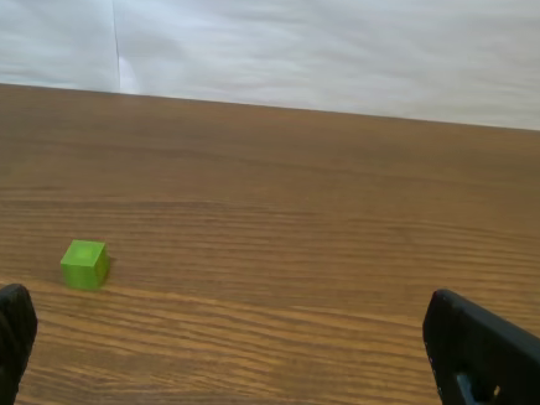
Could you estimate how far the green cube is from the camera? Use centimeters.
30.7 centimeters.
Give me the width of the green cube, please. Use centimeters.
3.6 centimeters.
